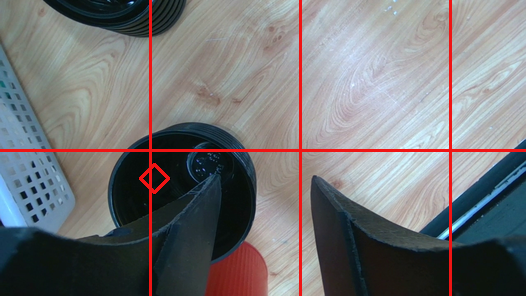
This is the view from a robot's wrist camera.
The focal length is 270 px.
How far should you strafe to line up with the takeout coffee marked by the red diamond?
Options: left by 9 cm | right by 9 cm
left by 9 cm
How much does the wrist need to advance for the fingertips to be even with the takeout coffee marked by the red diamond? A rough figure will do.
3 cm.
